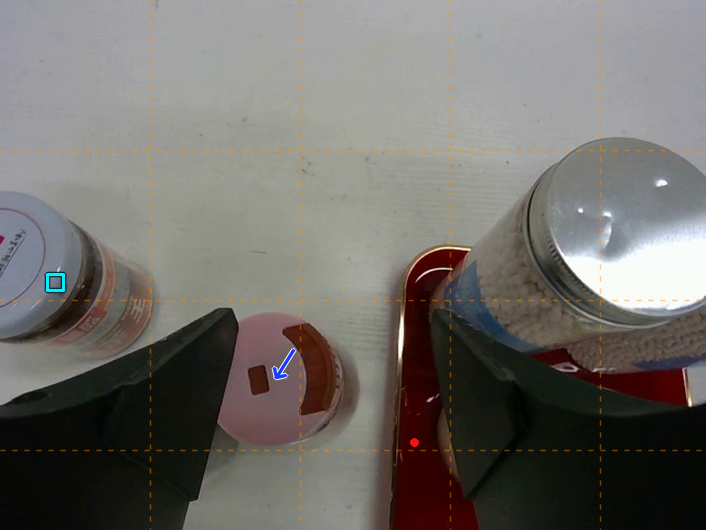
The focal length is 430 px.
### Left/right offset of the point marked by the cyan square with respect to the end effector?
left: 4.4in

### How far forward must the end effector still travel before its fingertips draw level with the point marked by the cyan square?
about 0.9in

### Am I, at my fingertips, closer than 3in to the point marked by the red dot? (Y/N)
N

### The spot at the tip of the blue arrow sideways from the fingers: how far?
left: 0.8in

